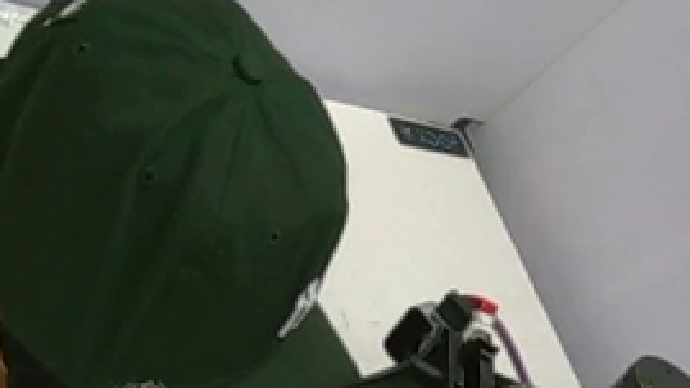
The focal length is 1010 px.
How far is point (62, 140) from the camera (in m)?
0.40
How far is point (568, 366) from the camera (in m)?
0.95
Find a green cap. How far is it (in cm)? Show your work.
Pixel: (142, 163)
Endpoints: (1, 318), (346, 191)
Span in pixels = √((346 - 1)² + (318 - 191)²) = 368 px
True span ≈ 15.5 cm
Distance from the camera = focal length × true span / span in pixels = 1010 × 15.5 / 368 = 42.5 cm
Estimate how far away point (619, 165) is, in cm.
98.5
